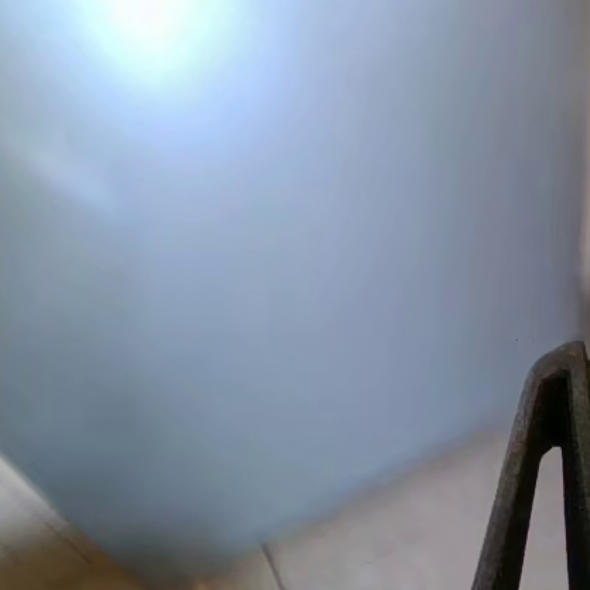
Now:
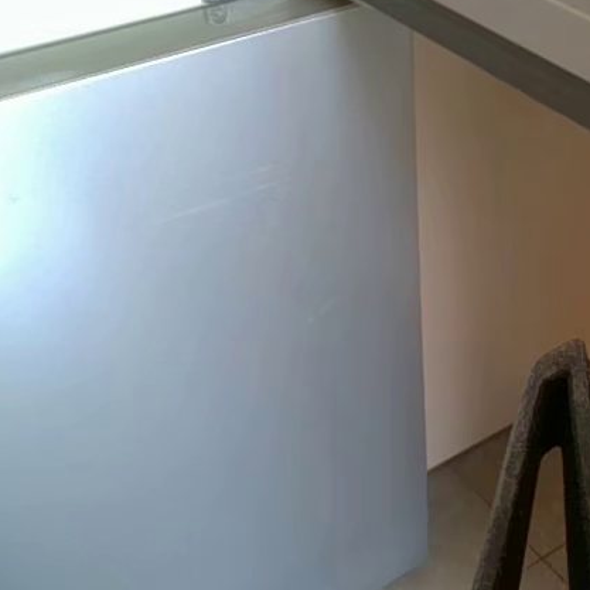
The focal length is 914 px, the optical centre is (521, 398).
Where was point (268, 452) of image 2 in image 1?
[429, 268]
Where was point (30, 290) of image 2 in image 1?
[208, 96]
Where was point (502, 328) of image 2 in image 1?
out of view
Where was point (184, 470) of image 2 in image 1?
[349, 282]
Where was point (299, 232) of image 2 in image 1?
[476, 40]
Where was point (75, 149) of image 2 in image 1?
out of view
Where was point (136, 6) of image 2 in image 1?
out of view
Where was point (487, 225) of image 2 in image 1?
out of view
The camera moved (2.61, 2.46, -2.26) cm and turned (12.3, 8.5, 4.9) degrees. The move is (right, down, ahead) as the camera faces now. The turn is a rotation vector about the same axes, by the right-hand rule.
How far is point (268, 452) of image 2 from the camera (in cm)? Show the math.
Match in image 1: (429, 268)
Lens distortion: small
Without the rotation = (429, 268) rotated by (-12.3, -8.5, -4.9) degrees = (287, 479)
Shift in y = 479 - 452 = 27 px
Pixels from centre = 479 - 398 = 81 px
Depth = (focal length × move down - pixels from centre × move ahead) / shift = (914 × 2.46 - 81 × (-2.26)) / 27 = (2248.44 - (-183.06)) / 27 = 2431.5 / 27 = 90.1 cm
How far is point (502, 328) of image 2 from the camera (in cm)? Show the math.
Match in image 1: out of view, so can't triangulate
Depth ≈ 114.2 cm
